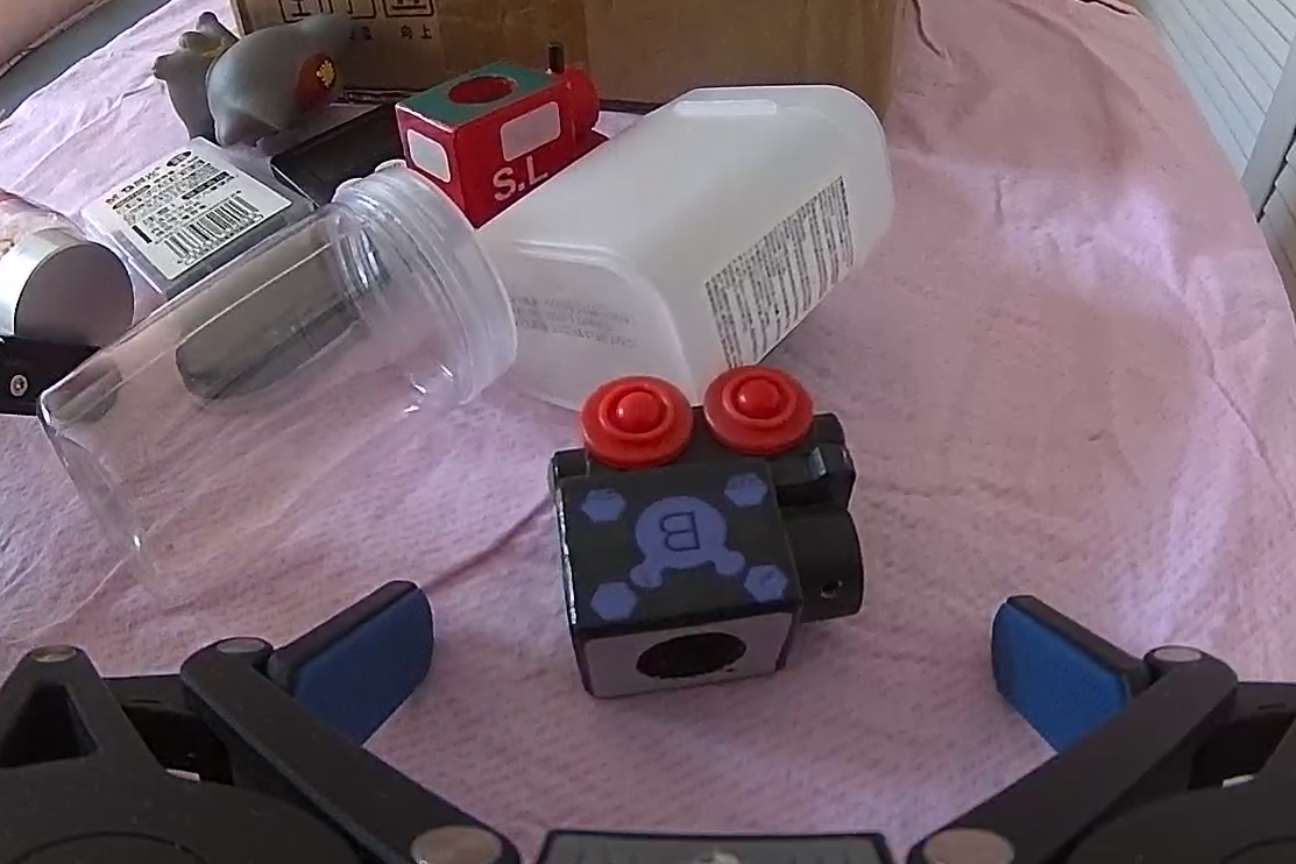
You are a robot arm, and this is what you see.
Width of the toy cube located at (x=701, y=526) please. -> 1.8 inches
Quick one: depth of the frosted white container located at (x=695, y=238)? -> 6.3 inches
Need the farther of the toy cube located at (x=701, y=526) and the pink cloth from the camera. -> the pink cloth
